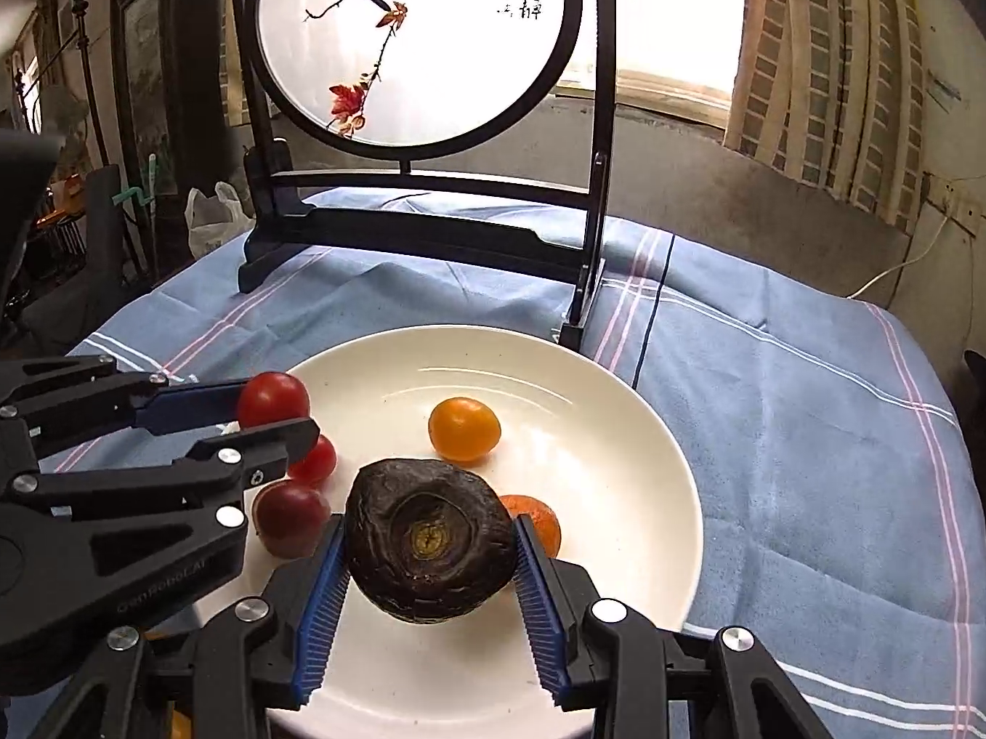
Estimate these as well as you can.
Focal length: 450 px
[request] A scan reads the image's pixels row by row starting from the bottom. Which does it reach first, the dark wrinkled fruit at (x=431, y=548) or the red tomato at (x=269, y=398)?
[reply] the dark wrinkled fruit
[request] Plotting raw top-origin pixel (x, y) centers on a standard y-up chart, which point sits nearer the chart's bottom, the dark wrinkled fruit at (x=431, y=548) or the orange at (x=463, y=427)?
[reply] the orange
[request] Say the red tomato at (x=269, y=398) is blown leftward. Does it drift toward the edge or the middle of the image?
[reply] the edge
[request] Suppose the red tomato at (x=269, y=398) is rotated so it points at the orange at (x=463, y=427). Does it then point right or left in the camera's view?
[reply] right
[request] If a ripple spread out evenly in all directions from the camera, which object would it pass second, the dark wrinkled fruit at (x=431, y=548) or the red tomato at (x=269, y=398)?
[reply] the red tomato
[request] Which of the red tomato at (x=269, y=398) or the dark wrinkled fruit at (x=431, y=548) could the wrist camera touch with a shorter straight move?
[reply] the dark wrinkled fruit
